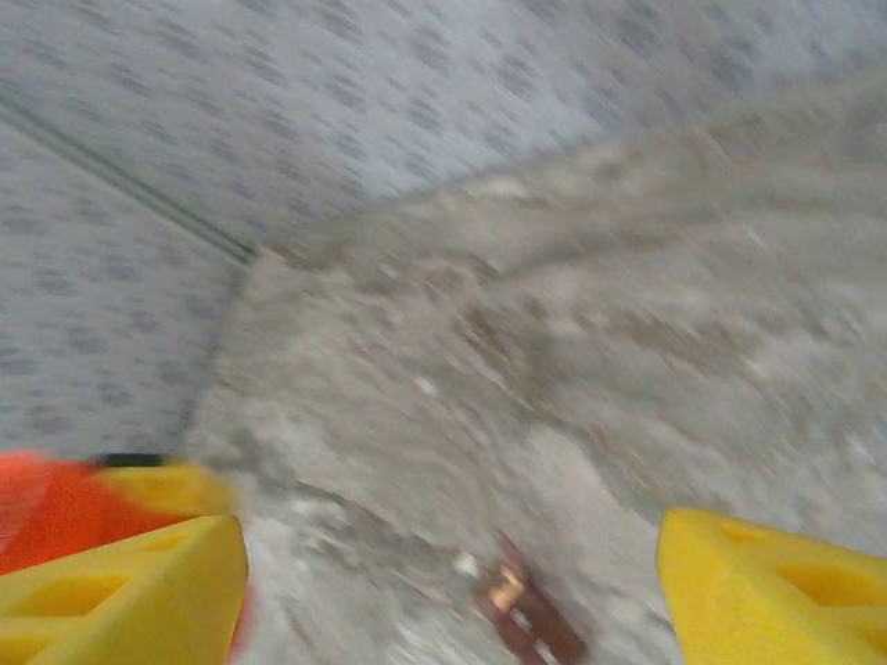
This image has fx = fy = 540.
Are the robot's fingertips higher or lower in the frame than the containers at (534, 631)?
higher
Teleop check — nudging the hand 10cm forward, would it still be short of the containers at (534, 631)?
yes
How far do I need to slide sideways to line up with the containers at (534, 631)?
right by 0.061m
